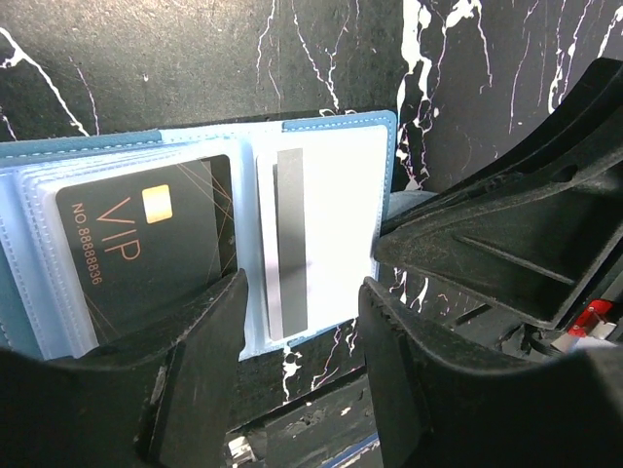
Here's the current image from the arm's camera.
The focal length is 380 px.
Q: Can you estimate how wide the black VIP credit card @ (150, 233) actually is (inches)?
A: 2.0 in
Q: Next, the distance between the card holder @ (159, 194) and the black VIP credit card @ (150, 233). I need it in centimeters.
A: 1.3 cm
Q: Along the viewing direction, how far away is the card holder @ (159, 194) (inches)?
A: 4.6 in
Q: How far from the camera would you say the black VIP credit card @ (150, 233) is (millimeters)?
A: 121 mm
